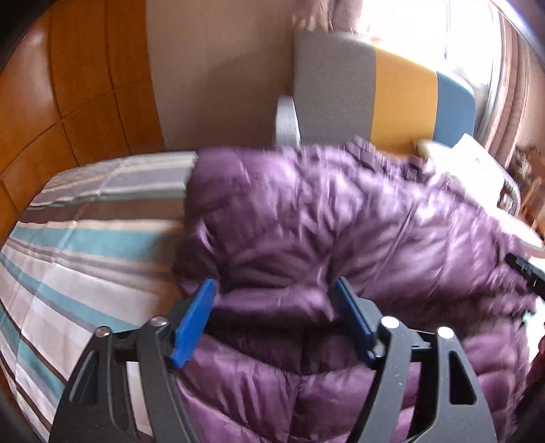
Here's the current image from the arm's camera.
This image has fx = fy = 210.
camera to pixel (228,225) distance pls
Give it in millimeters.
Maybe 142 millimetres.
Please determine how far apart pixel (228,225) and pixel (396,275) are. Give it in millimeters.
It comes to 121 millimetres.
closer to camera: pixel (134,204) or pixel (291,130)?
Pixel (134,204) is nearer.
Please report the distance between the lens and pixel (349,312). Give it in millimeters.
It's about 82 millimetres away.
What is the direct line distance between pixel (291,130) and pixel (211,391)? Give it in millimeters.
I'd say 525 millimetres.
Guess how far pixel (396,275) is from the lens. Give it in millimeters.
About 123 millimetres from the camera.
